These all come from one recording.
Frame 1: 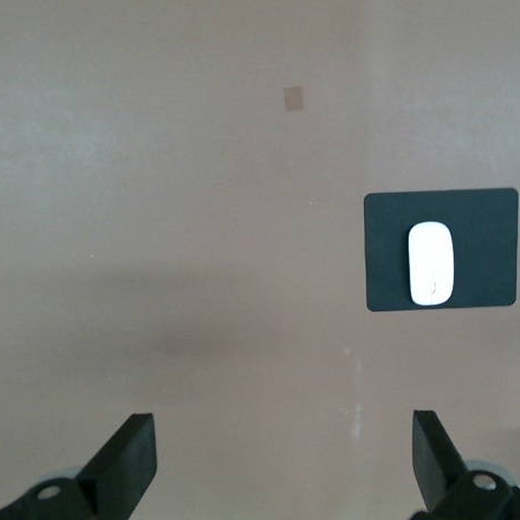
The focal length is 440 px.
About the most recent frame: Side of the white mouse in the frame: right.
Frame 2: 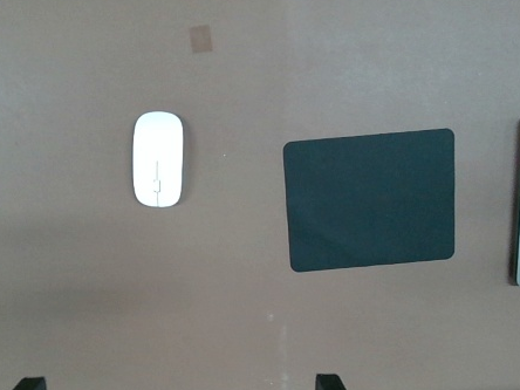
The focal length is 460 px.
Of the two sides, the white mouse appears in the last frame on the left.
